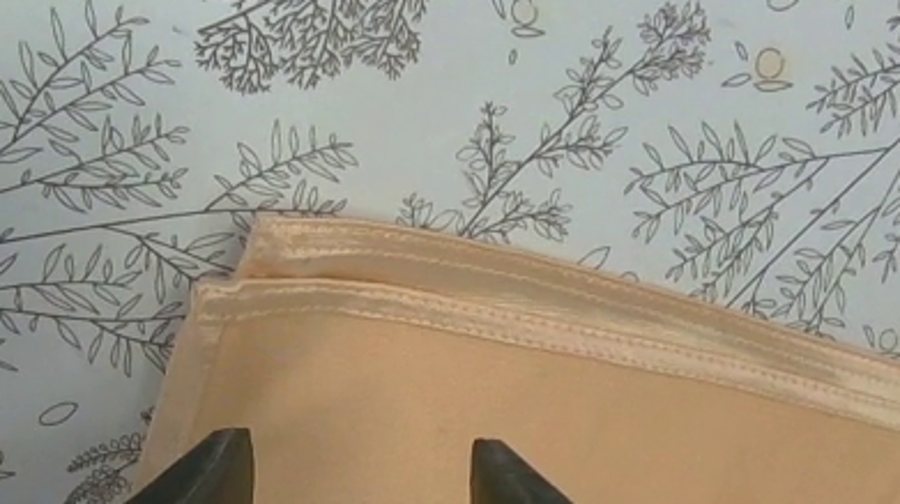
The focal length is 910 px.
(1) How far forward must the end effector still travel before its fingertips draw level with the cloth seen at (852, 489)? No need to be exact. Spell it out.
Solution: five centimetres
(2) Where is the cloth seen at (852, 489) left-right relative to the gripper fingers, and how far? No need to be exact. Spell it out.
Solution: thirteen centimetres right
